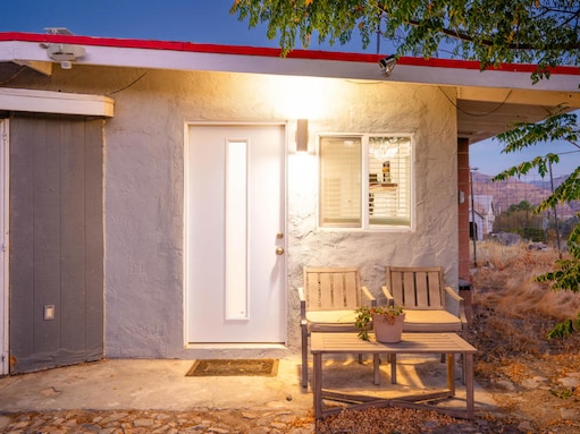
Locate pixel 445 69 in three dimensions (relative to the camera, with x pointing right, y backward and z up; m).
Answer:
(1.45, -4.81, 1.37)

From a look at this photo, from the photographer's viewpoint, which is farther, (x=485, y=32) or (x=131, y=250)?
(x=131, y=250)

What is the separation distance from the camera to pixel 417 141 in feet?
17.4

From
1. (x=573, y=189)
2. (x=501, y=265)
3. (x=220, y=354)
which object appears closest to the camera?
(x=573, y=189)

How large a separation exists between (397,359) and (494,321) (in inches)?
94.9

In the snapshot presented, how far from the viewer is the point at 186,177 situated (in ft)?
17.5

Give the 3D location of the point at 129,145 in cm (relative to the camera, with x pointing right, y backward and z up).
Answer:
(-162, -524, 72)

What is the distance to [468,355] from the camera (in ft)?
12.5

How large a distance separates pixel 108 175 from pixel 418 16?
342 cm

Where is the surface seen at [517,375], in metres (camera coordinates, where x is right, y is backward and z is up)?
(2.11, -4.79, -1.47)

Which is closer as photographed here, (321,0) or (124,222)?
(321,0)

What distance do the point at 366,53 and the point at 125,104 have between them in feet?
8.01

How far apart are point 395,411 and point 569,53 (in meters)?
3.91

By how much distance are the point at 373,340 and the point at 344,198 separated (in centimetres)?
176

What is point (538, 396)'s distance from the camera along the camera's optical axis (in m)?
4.28

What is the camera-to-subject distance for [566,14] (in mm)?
4763

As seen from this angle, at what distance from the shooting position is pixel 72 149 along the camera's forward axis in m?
5.00

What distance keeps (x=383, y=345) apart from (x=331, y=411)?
24.6 inches

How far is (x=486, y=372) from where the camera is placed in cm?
489

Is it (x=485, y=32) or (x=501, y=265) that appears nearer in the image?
(x=485, y=32)

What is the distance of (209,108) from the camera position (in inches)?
207

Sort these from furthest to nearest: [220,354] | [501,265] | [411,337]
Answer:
[501,265], [220,354], [411,337]

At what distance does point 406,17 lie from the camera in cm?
397
